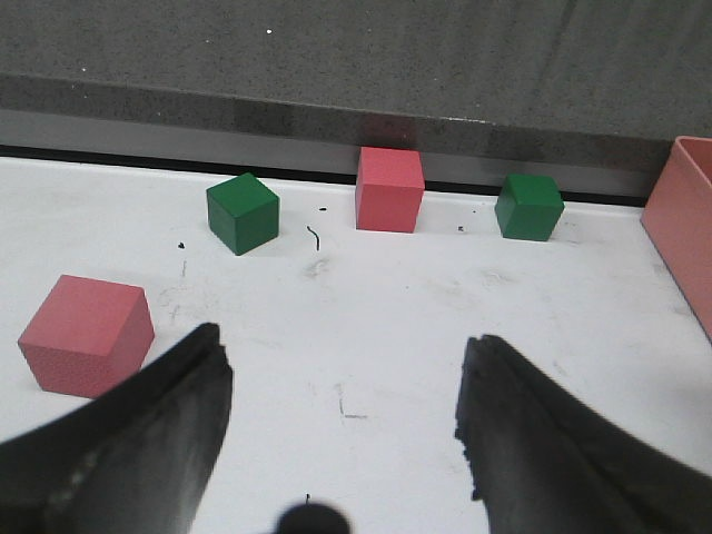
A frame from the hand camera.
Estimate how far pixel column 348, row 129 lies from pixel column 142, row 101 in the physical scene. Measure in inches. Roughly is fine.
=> about 8 inches
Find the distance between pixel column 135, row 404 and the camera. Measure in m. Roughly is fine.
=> about 0.08 metres
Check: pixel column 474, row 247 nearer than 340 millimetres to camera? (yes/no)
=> no
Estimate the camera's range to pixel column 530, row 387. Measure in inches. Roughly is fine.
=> about 4 inches
